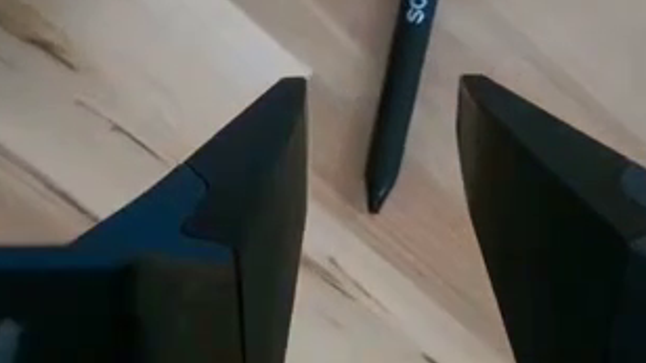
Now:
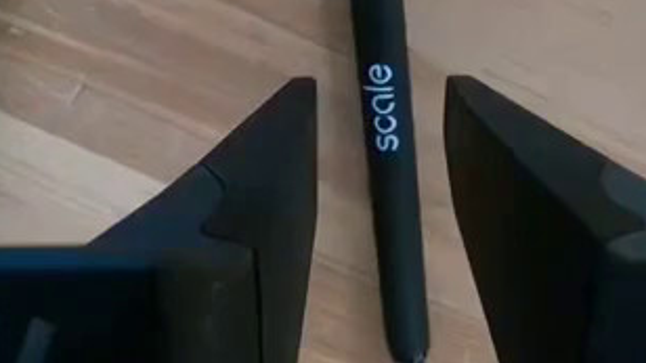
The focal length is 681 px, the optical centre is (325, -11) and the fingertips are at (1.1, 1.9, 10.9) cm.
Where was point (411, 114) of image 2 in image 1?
[436, 2]
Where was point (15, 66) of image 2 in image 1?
out of view
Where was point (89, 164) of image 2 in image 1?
out of view
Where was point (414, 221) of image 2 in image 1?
[415, 81]
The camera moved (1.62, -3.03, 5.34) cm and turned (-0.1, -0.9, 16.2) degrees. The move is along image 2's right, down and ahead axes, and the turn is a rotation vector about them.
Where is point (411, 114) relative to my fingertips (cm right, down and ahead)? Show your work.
Same point in image 1: (436, 2)
Lens distortion: small
Corrected for the turn = (436, 2) rotated by (0.1, 0.9, -16.2) degrees = (446, -32)
Parallax in y = -32 - 114 = -146 px
Pixels from centre = -32 - (-11) = -21 px
Depth = (focal length × move down - pixels from centre × move ahead) / parallax = (681 × (-3.03) - (-21) × 5.34) / (-146) = (-2063.43 - (-112.14)) / (-146) = -1951.29 / (-146) = 13.4 cm
Right of the camera = (x - centre x) × depth / focal length = (411 - 325) × 13.4 / 681 = 1.7 cm
Down from the camera = (y - centre y) × depth / focal length = (114 - (-11)) × 13.4 / 681 = 2.5 cm
From the fingertips = (right, down, depth) - fingertips = (1.7, 2.5, 13.4) - (1.1, 1.9, 10.9) = (0.6, 0.6, 2.5) cm
Between the fingers? no
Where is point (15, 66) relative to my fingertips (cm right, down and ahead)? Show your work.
Same point in image 1: out of view, so can't triangulate
Estimated depth ≈ 14.2 cm
Right of the camera = (x - centre x) × depth / focal length = (15 - 325) × 14.2 / 681 = -6.5 cm
Down from the camera = (y - centre y) × depth / focal length = (66 - (-11)) × 14.2 / 681 = 1.6 cm
From the fingertips = (right, down, depth) - fingertips = (-6.5, 1.6, 14.2) - (1.1, 1.9, 10.9) = (-7.6, -0.3, 3.3) cm
Between the fingers? no
